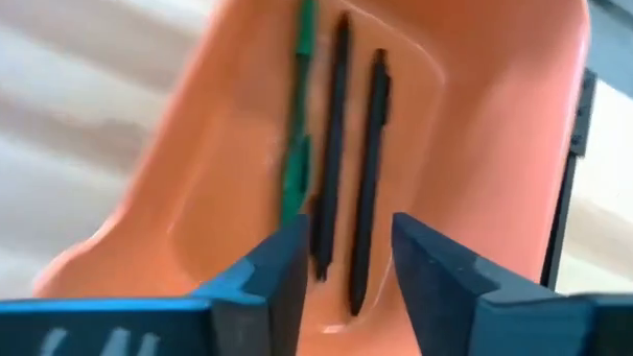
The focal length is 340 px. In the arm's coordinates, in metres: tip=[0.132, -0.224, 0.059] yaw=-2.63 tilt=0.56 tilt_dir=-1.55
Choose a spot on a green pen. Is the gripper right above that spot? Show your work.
Green pen: pixel (297, 164)
Going straight down, the gripper lands at: (304, 221)
Gap right in the picture ≈ -0.005 m
Gap up in the picture ≈ 0.030 m
Picture right, in the arm's axes = (cos(yaw), sin(yaw)) = (cos(-2.63), sin(-2.63)) = (-0.872, -0.490)
Picture up, in the arm's axes = (-sin(yaw), cos(yaw)) = (0.490, -0.872)
Move = gap right × picture right + gap up × picture up = -0.005 × (-0.872, -0.490) + 0.030 × (0.490, -0.872) = (0.019, -0.024) m
Goal = tip + move = (0.132, -0.224) + (0.019, -0.024) = (0.151, -0.248) m
Length of the move = √(0.019² + (-0.024)²) = 0.031 m
Lined up (within 0.02 m)? 0.031 ≥ 0.02, so no
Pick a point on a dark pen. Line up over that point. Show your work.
Dark pen: pixel (380, 80)
Going straight down, the gripper lands at: (304, 221)
Gap right in the picture ≈ 0.043 m
Gap up in the picture ≈ 0.080 m
Picture right, in the arm's axes = (cos(yaw), sin(yaw)) = (cos(-2.63), sin(-2.63)) = (-0.872, -0.490)
Picture up, in the arm's axes = (-sin(yaw), cos(yaw)) = (0.490, -0.872)
Move = gap right × picture right + gap up × picture up = 0.043 × (-0.872, -0.490) + 0.080 × (0.490, -0.872) = (0.002, -0.091) m
Goal = tip + move = (0.132, -0.224) + (0.002, -0.091) = (0.134, -0.315) m
Length of the move = √(0.002² + (-0.091)²) = 0.091 m
Lined up before the move (within 0.02 m)? 0.091 ≥ 0.02, so no
